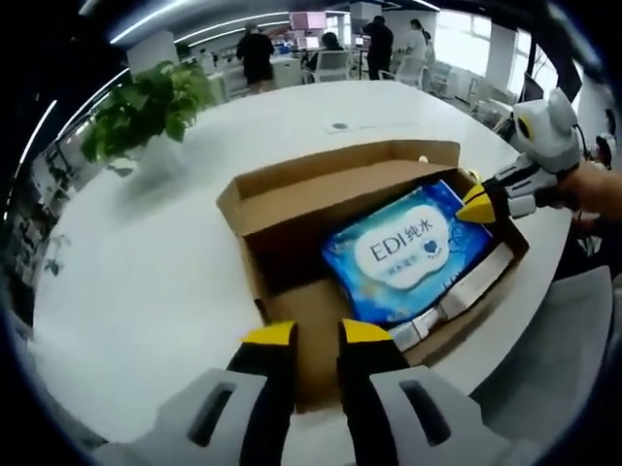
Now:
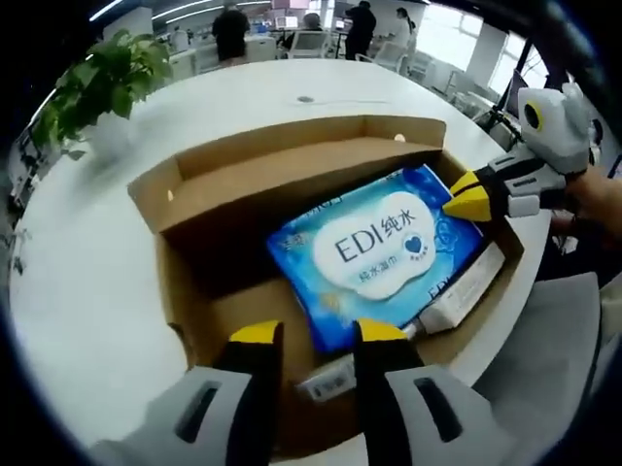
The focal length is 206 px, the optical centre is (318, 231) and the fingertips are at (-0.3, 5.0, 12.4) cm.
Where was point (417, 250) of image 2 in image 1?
[433, 251]
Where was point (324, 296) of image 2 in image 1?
[362, 287]
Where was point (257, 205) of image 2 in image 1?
[310, 220]
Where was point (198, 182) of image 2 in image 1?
[259, 200]
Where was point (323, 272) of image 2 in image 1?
[361, 269]
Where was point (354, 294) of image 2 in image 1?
[384, 285]
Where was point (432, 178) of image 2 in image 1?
[448, 191]
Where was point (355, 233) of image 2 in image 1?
[385, 239]
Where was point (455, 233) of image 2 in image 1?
[467, 236]
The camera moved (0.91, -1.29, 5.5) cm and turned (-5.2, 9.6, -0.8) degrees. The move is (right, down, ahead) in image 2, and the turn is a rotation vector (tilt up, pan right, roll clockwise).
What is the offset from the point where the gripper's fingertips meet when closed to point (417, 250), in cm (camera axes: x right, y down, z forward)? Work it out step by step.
In image 1: (433, 251)
Lens distortion: too large to triangulate
Estimated depth: about 15.3 cm
Right of the camera: about 8.0 cm
Down from the camera: about 1.6 cm
Offset = (right, down, depth) - fingertips = (8.0, 1.6, 15.3) - (-0.3, 5.0, 12.4) = (8.3, -3.4, 2.9) cm
Would closing now pinch that exact spot? no
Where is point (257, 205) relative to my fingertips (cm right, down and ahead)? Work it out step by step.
In image 1: (310, 220)
Lens distortion: too large to triangulate
Estimated depth: about 13.9 cm
Right of the camera: about -4.3 cm
Down from the camera: about -1.8 cm
Offset = (right, down, depth) - fingertips = (-4.3, -1.8, 13.9) - (-0.3, 5.0, 12.4) = (-4.0, -6.8, 1.5) cm
Would closing now pinch that exact spot? no
